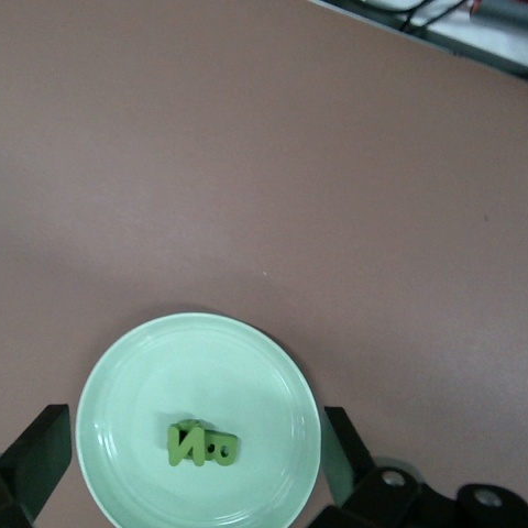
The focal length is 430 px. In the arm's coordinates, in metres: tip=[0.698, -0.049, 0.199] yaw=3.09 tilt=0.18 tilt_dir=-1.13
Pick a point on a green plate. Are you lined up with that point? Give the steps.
Green plate: at (205, 367)
Spot straight below the gripper: (231, 358)
Gap right in the picture ≈ -0.024 m
Gap up in the picture ≈ -0.008 m
Picture right, in the arm's axes = (cos(yaw), sin(yaw)) = (cos(3.09), sin(3.09)) = (-0.999, 0.052)
Picture up, in the arm's axes = (-sin(yaw), cos(yaw)) = (-0.052, -0.999)
Move = gap right × picture right + gap up × picture up = -0.024 × (-0.999, 0.052) + (-0.008) × (-0.052, -0.999) = (0.024, 0.007) m
Target = tip + move = (0.698, -0.049) + (0.024, 0.007) = (0.722, -0.042) m
Distance to move = √(0.024² + 0.007²) = 0.025 m
Lined up (within 0.02 m)? 0.025 ≥ 0.02, so no
